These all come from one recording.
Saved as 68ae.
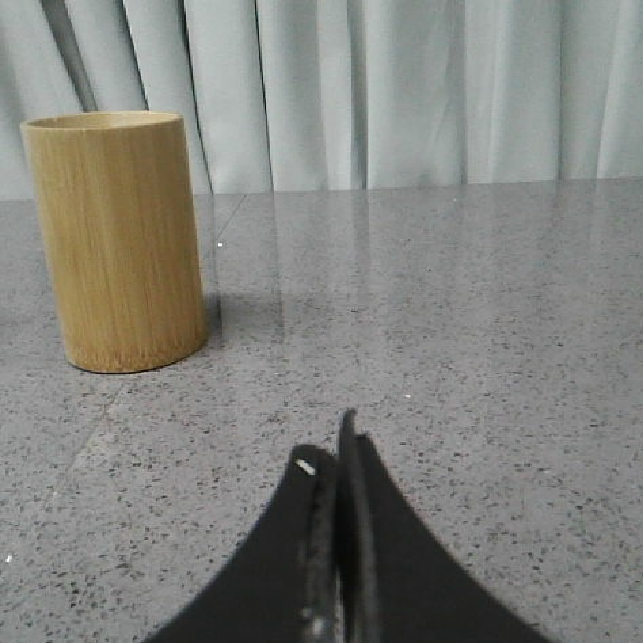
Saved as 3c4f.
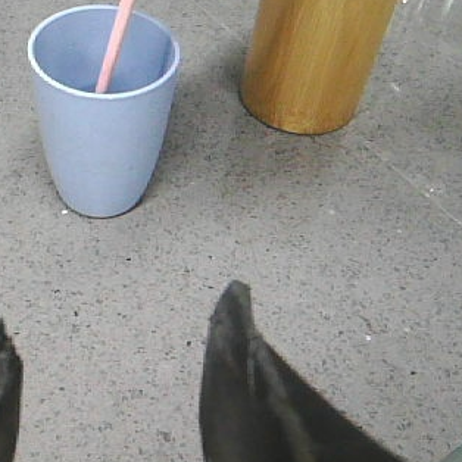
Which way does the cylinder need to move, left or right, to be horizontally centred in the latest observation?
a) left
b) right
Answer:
a) left
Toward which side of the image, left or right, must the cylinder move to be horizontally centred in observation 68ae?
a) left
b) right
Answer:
b) right
